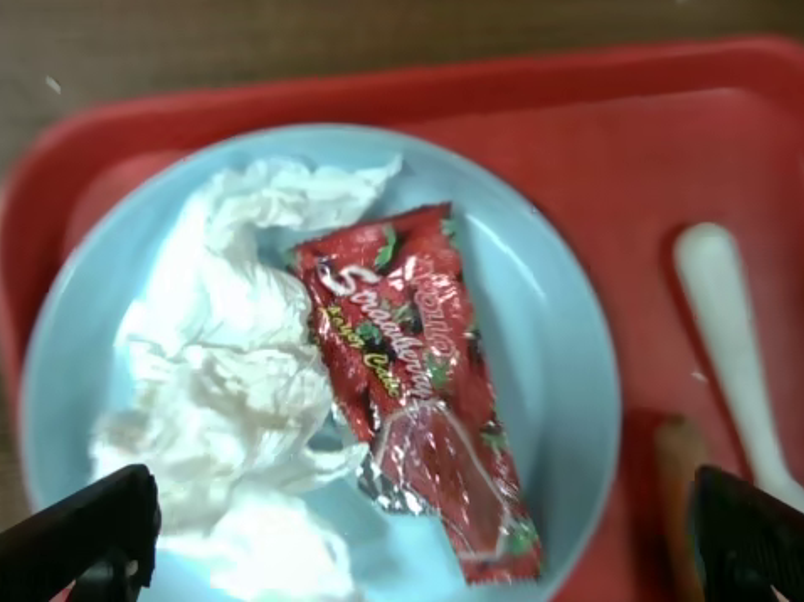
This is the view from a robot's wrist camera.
Input: Looking at this photo directly, which side of the picture is the crumpled white tissue at pixel 224,384 on, right or left?
Output: Left
Input: If this photo were flipped horizontally, would the crumpled white tissue at pixel 224,384 appear on the right or left side of the gripper?
Output: Right
